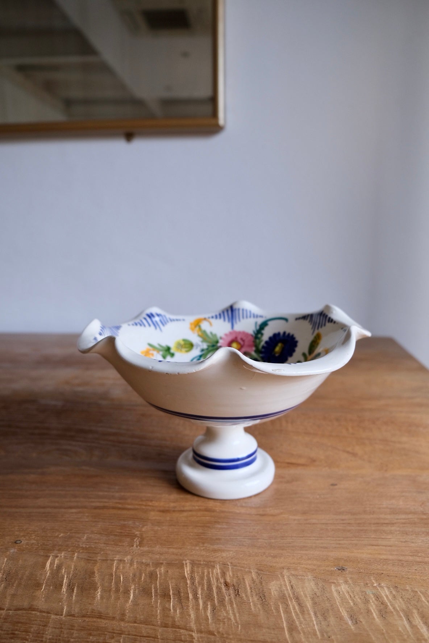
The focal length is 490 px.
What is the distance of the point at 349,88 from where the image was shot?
1.04 meters

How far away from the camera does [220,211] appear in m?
1.11

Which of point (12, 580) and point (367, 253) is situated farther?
point (367, 253)

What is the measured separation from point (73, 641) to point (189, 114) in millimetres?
955

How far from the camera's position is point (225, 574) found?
1.29 ft

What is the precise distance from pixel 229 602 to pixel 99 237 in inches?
36.5

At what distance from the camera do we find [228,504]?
1.62 feet

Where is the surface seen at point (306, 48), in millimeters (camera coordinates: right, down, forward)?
(193, -576, 1027)

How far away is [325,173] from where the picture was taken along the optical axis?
1076 mm

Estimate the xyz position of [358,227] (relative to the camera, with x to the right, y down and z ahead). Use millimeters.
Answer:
(324, -210, 1096)

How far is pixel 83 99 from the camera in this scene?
1050 mm

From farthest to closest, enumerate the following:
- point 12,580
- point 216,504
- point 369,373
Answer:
1. point 369,373
2. point 216,504
3. point 12,580

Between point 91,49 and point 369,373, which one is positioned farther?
point 91,49

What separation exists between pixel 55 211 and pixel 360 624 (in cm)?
105

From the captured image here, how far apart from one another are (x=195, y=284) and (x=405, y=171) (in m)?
0.53

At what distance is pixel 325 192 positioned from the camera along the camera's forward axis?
1.08 m

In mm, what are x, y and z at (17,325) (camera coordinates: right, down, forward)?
(-495, 10, 1227)

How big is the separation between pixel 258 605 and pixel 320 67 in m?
1.02

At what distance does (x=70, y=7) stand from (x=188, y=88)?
0.30 m

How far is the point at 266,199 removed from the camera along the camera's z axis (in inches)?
43.2

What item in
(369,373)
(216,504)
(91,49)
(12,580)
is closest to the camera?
(12,580)

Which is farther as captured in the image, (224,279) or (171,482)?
(224,279)

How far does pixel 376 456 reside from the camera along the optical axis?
0.58 metres
